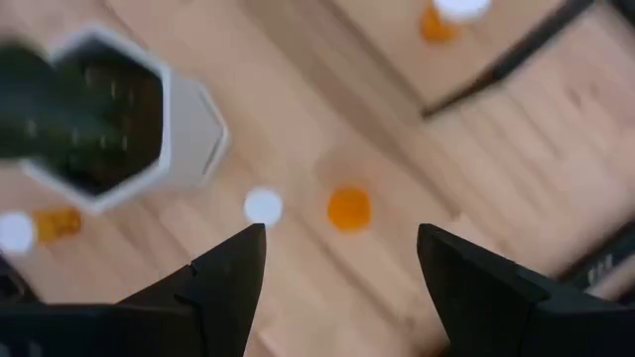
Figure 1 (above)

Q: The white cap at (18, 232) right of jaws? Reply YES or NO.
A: NO.
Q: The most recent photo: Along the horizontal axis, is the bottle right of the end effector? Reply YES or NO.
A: YES.
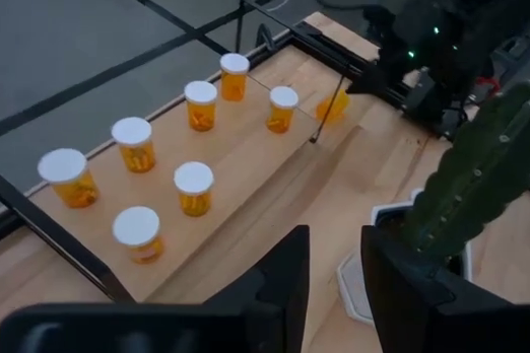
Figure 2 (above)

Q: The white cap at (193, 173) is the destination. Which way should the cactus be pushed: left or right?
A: left
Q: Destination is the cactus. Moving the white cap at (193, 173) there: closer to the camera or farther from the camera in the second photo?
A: closer
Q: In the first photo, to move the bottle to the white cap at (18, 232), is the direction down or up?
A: down
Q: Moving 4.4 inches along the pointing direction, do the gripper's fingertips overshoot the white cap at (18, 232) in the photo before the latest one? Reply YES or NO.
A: NO.
